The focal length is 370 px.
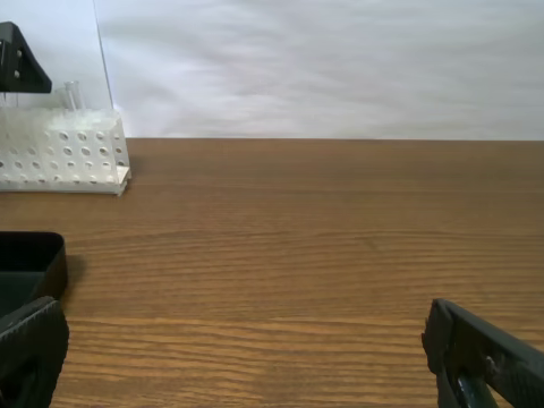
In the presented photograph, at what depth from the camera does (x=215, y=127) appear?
616 mm

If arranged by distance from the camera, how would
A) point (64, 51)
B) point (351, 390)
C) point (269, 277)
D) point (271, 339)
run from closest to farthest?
1. point (351, 390)
2. point (271, 339)
3. point (269, 277)
4. point (64, 51)

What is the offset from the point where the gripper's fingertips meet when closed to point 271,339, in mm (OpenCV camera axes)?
(6, 76, 194)

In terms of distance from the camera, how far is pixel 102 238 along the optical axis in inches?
15.21

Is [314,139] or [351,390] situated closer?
[351,390]

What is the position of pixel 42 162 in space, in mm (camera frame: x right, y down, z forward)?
(-282, -51, 434)

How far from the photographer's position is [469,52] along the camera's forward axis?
575 mm

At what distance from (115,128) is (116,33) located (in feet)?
0.629

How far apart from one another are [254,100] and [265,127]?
1.96 inches

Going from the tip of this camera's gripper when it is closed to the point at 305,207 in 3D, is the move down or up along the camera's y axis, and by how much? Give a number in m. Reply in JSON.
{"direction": "up", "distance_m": 0.027}

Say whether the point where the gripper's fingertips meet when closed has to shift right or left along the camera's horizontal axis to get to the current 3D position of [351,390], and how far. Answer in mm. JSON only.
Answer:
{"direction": "right", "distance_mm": 63}

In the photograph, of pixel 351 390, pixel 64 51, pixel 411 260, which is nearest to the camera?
pixel 351 390

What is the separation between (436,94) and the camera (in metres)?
0.609

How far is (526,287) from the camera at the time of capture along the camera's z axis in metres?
0.362

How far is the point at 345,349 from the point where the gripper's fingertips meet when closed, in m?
0.217

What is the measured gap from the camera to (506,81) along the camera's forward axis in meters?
0.602

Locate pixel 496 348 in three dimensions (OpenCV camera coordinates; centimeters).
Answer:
(4.4, 2.8, 7.5)

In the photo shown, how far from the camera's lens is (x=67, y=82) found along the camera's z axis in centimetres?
55.5

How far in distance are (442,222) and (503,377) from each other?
404 mm

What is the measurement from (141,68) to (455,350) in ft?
1.916

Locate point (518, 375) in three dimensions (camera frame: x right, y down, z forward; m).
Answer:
(0.044, 0.031, 0.069)

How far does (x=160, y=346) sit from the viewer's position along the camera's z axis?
0.918ft

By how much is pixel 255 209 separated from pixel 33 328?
14.57 inches

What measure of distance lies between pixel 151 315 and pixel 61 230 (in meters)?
0.172

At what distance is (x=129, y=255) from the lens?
36.6cm

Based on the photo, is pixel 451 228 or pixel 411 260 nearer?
pixel 411 260

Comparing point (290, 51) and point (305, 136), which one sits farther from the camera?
point (305, 136)
